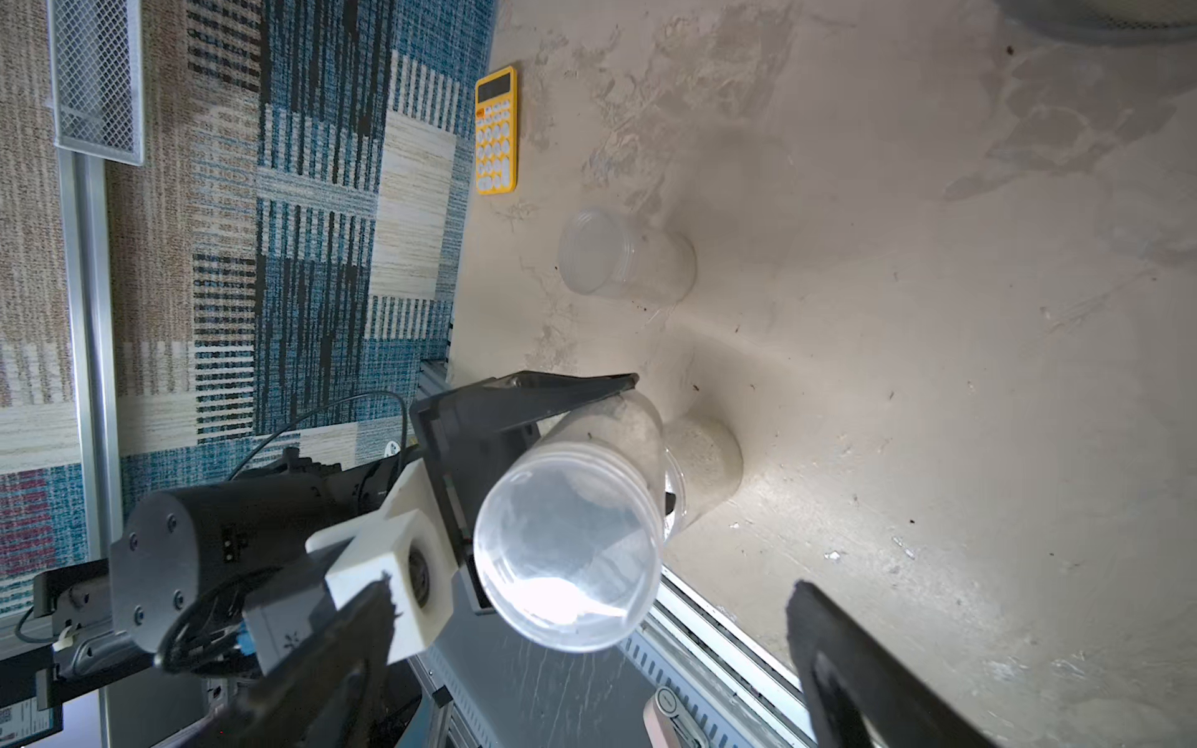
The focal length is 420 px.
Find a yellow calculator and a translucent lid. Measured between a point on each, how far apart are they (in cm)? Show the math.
Yellow calculator: pixel (496, 144), depth ~ 57.1 cm
Translucent lid: pixel (567, 531), depth ~ 11.6 cm
Difference in the image plane ~ 35.0 cm
Depth difference = 57.1 - 11.6 = 45.5 cm
Distance = sqrt(difference in the image plane**2 + depth difference**2) = sqrt(35.0**2 + 45.5**2) = 57.4 cm
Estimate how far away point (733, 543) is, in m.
0.392
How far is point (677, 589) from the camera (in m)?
0.444
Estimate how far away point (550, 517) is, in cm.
11.6
